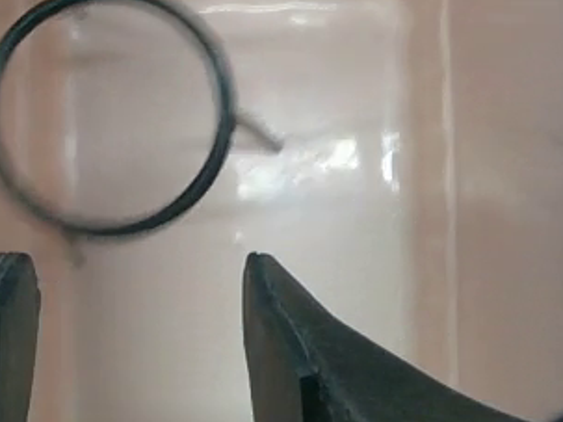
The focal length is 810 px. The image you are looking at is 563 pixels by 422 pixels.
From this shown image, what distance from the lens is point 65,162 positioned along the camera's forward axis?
1.220 ft

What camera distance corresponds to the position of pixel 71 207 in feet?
1.225

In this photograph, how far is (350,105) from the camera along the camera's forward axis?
0.382 metres

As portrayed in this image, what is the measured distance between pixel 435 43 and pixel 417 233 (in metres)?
0.085

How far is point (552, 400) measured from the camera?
26.7cm

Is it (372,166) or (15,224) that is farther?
(372,166)

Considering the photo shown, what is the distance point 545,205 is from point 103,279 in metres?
0.201

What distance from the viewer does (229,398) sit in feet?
1.253

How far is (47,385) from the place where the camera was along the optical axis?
37.1 cm

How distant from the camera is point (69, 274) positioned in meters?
0.374

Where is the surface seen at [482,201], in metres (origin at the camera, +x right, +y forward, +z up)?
(0.074, 0.318, 0.004)

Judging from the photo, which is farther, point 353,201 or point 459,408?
point 353,201

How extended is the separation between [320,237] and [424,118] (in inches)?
2.81

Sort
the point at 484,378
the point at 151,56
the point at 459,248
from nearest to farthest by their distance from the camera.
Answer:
the point at 484,378
the point at 459,248
the point at 151,56

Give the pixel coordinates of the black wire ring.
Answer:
[108, 110]

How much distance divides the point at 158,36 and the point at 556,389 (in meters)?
0.225

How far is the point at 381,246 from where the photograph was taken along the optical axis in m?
0.385

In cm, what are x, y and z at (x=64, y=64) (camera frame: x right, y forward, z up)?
(-10.4, 37.1, 7.0)
